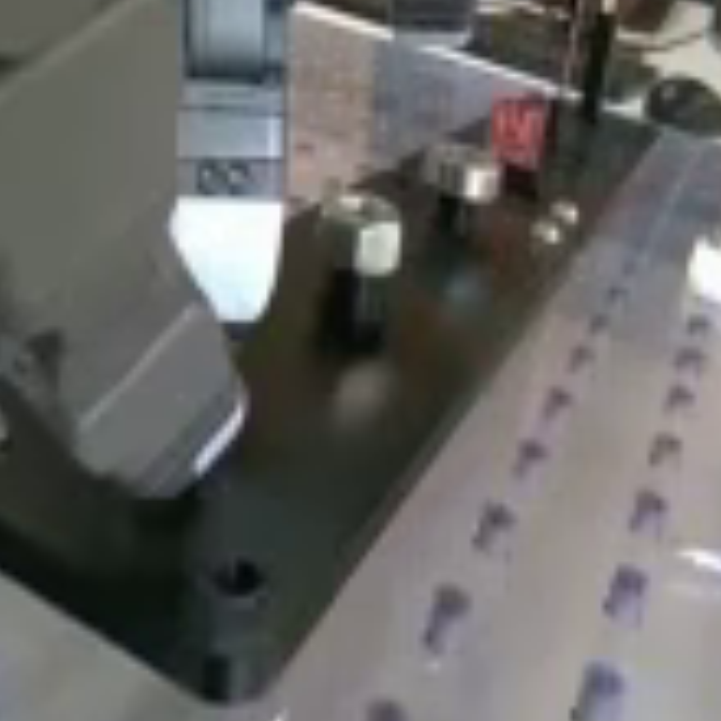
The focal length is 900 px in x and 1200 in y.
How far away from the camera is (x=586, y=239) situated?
28.7 centimetres

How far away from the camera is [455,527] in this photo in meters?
0.161

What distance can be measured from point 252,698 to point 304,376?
64 millimetres

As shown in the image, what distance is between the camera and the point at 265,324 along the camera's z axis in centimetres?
19.4

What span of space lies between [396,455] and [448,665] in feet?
0.118

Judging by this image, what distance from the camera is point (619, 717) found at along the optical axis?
0.131 metres

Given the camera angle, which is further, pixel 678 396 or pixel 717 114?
pixel 717 114

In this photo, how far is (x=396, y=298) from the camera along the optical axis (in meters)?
0.216

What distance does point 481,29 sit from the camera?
40.51 inches

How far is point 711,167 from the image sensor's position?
42.3 centimetres

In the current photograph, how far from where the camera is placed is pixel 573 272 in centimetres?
27.3

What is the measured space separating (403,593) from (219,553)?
30 millimetres

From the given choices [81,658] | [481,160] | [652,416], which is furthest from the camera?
[481,160]

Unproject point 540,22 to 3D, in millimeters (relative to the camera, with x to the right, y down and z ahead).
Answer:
(242, -341, 1176)

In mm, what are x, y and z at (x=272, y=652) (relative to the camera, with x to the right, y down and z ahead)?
(-12, 30, 124)

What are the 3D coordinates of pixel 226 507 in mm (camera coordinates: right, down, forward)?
(-21, 17, 142)

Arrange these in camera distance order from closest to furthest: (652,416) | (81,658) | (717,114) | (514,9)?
(81,658) < (652,416) < (717,114) < (514,9)

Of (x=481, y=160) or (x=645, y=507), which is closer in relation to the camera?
(x=645, y=507)

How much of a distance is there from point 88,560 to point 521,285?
0.140 meters

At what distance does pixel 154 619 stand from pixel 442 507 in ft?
0.200

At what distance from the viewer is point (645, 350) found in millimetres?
235

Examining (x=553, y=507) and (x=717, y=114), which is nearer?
(x=553, y=507)

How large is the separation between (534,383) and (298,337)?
58 millimetres
